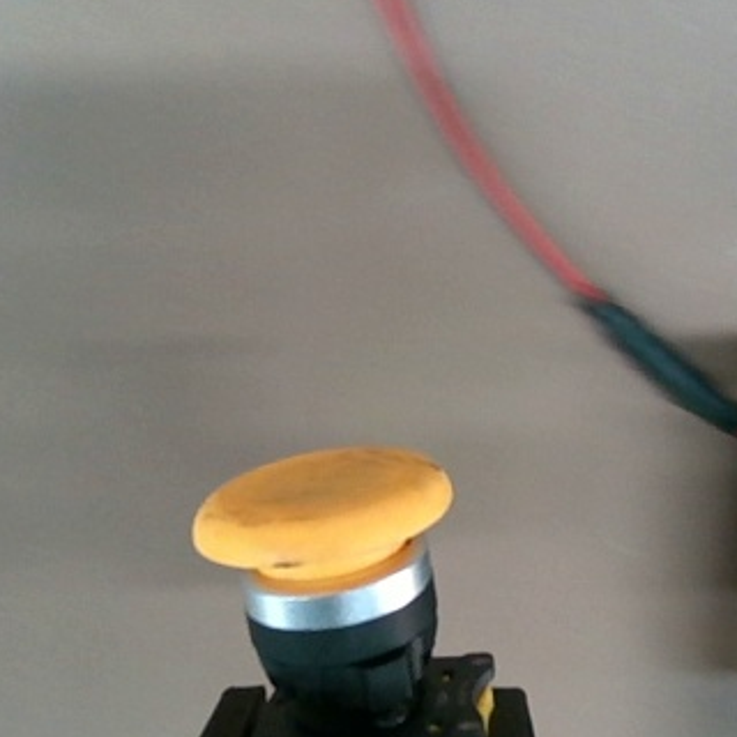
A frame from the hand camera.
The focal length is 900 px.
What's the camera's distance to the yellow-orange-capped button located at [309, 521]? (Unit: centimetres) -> About 12.8 centimetres
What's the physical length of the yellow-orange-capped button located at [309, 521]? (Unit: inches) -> About 1.5 inches
